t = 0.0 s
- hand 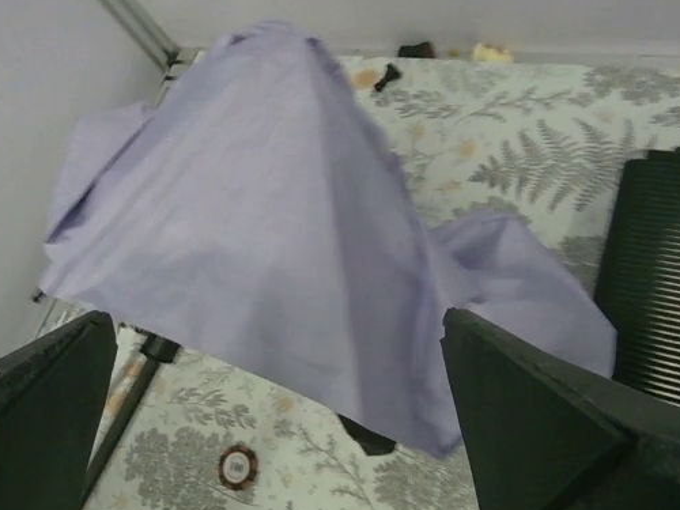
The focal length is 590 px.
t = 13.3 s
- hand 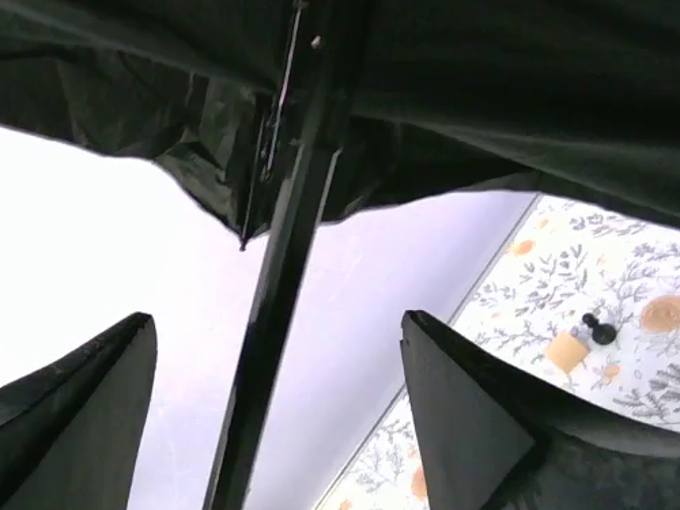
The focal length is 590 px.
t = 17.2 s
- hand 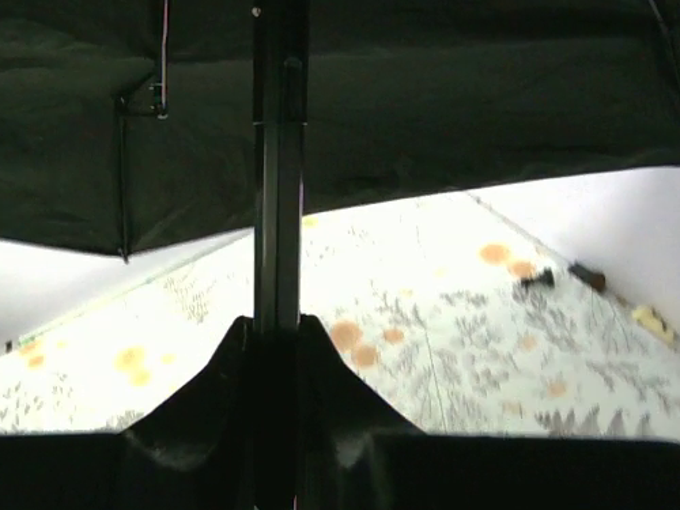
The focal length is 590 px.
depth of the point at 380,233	30.3 inches
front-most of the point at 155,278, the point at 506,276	the point at 506,276
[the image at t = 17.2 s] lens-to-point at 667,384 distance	21.1 inches
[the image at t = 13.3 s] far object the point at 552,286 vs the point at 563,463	the point at 552,286
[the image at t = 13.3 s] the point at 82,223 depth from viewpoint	25.2 inches
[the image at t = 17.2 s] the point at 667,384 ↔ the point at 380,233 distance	14.1 inches
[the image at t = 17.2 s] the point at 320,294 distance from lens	27.9 inches
